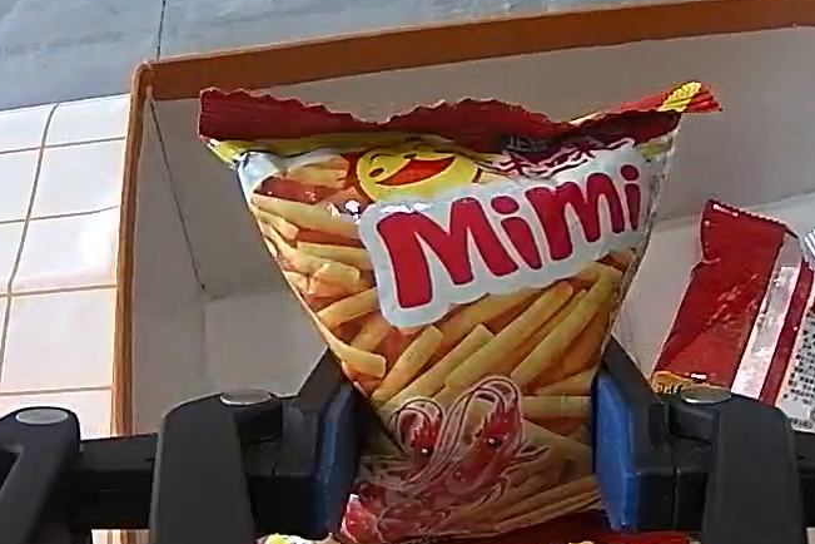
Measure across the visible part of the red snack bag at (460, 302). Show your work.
Real size ≈ 6.4 cm
Edges: (457, 104), (464, 534)
Size in the image = sqrt((464 - 457)^2 + (534 - 104)^2) = 430 px
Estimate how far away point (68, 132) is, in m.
0.427
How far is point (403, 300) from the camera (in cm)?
12.2
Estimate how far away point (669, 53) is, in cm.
32.8
